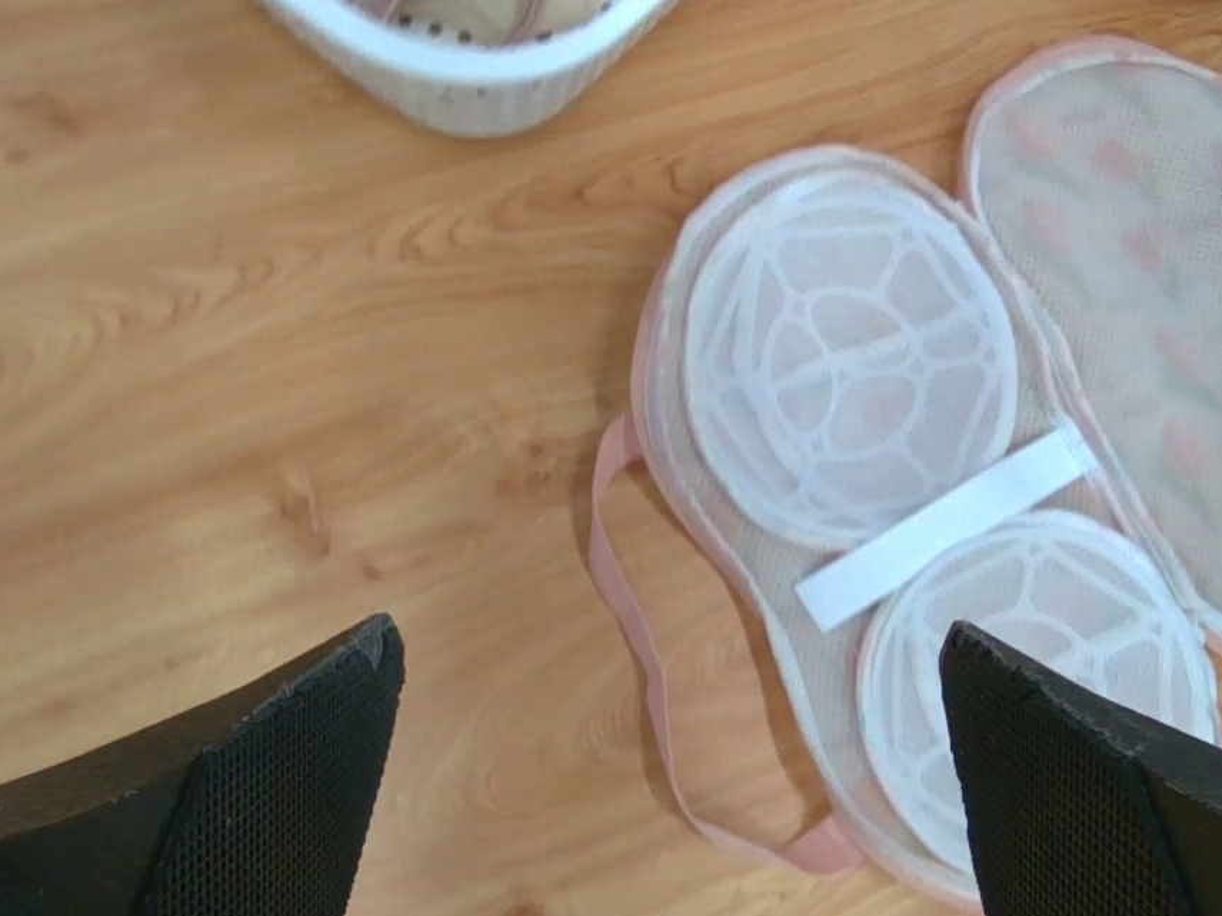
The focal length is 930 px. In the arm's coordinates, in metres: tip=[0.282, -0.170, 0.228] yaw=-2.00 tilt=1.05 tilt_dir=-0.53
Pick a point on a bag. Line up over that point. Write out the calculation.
Bag: at (1056, 412)
Where the gripper would land: (572, 664)
Gap right in the picture ≈ 0.202 m
Gap up in the picture ≈ 0.110 m
Picture right, in the arm's axes = (cos(yaw), sin(yaw)) = (cos(-2.00), sin(-2.00)) = (-0.416, -0.909)
Picture up, in the arm's axes = (-sin(yaw), cos(yaw)) = (0.909, -0.416)
Move = gap right × picture right + gap up × picture up = 0.202 × (-0.416, -0.909) + 0.110 × (0.909, -0.416) = (0.016, -0.229) m
Goal = tip + move = (0.282, -0.170) + (0.016, -0.229) = (0.298, -0.399) m
Distance to move = √(0.016² + (-0.229)²) = 0.230 m
Lined up already (within 0.02 m)? 0.230 ≥ 0.02, so no
